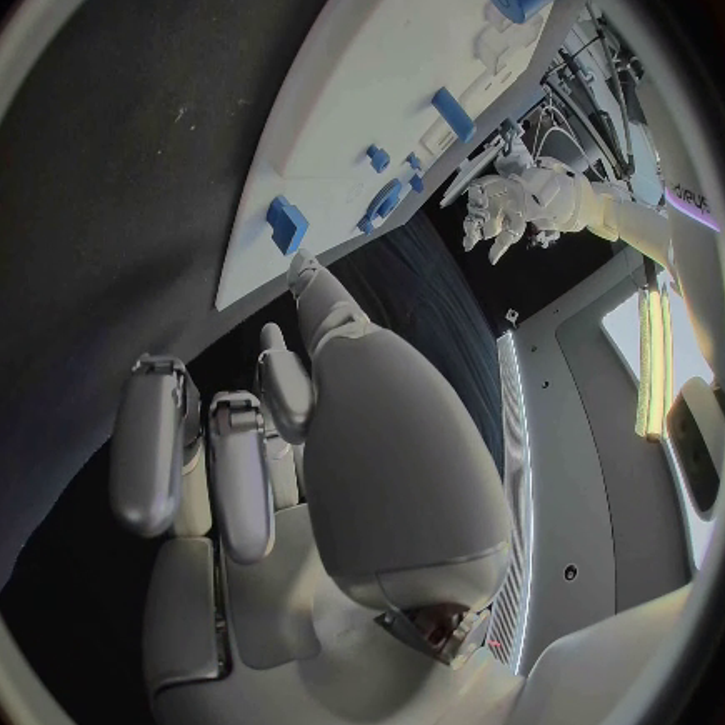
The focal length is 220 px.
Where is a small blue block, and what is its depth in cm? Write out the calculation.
Pixel: (289, 224)
Edges: (272, 237), (299, 210)
Size in pixels = √((299 − 272)² + (237 − 210)²) = 38 px
True size ≈ 2.2 cm
Distance from the camera = focal length × true size / size in pixels = 220 × 2.2 / 38 = 12.7 cm
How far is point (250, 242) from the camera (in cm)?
14.0
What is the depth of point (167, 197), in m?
0.069
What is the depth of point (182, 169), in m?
0.066
